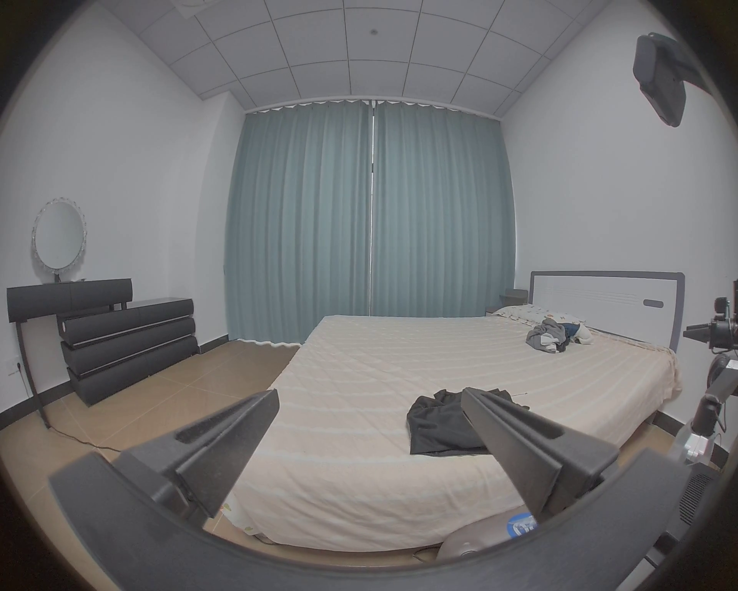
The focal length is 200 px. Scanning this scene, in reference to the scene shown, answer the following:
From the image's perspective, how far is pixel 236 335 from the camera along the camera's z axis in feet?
6.68

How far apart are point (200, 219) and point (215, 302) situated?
2.883ft

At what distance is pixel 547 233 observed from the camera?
1.47 m

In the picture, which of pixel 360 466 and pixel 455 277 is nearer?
pixel 360 466

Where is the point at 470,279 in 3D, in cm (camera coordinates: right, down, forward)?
(110.6, -18.2, 202.6)

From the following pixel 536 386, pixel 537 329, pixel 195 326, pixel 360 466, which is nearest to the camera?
pixel 360 466

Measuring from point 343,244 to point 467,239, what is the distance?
133.2 cm

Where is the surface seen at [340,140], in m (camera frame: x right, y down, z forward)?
(-0.311, -1.713, 1.850)

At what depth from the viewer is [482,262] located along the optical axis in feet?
6.59

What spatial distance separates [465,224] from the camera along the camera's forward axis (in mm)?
1955

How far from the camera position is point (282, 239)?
6.383 feet

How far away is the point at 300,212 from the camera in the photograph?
192.5 cm

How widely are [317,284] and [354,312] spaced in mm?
469

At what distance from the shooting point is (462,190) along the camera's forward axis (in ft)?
6.27

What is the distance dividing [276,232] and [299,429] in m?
2.02

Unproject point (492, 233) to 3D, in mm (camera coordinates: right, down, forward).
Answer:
(1391, -703, 1971)

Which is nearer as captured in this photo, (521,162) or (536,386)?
(536,386)

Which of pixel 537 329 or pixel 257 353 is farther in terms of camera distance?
pixel 257 353

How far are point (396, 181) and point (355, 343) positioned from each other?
1747 mm

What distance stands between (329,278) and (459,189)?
170.9cm

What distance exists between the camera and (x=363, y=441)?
347mm

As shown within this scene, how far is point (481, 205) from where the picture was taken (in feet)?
6.34

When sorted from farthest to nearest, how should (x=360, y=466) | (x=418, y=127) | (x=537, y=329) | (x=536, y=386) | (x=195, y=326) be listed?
(x=418, y=127) → (x=195, y=326) → (x=537, y=329) → (x=536, y=386) → (x=360, y=466)
